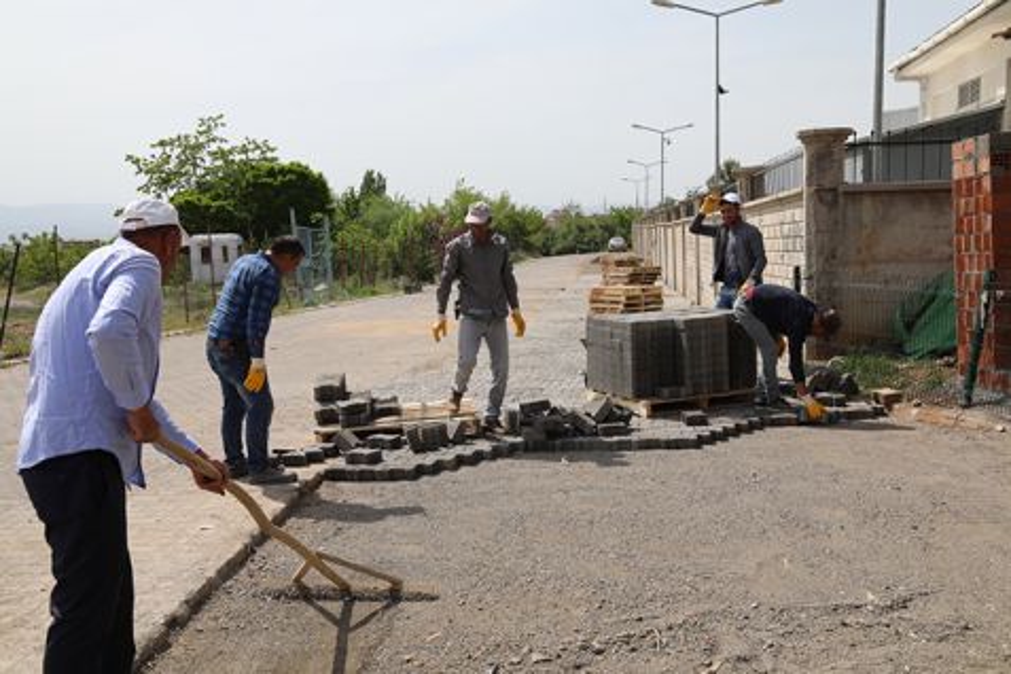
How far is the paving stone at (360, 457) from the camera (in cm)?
760.2
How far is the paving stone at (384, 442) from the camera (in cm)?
814.8
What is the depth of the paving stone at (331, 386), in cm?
912.5
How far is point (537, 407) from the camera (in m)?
8.602
